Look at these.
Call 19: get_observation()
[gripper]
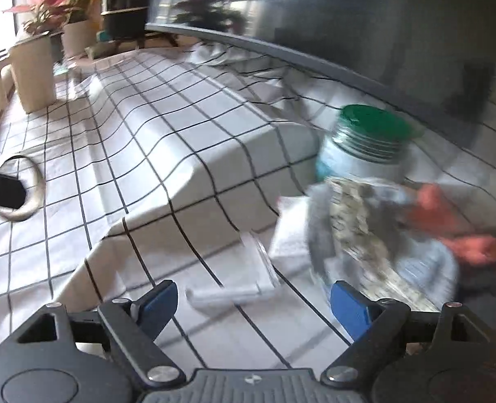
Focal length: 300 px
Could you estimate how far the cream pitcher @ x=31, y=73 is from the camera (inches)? ~15.8 inches
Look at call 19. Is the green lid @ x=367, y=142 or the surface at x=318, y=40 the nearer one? the green lid @ x=367, y=142
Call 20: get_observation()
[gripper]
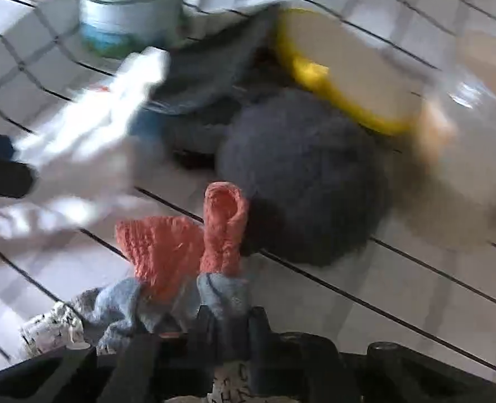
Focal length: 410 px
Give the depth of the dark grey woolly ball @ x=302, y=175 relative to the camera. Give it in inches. ~6.4 inches
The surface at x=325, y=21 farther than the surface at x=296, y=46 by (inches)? ~1.9 inches
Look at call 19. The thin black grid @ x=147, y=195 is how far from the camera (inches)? ~10.1 inches
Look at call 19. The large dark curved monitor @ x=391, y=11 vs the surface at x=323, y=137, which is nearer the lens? the large dark curved monitor @ x=391, y=11
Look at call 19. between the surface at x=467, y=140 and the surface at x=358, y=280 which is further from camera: the surface at x=467, y=140
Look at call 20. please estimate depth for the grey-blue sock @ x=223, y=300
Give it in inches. ~5.2 inches
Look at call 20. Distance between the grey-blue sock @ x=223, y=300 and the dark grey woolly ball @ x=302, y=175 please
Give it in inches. ~2.4 inches
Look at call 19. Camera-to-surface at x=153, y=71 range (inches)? ~18.4 inches
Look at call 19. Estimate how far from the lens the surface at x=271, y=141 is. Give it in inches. ~10.9 inches
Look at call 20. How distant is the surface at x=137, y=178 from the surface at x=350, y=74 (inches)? ~5.1 inches
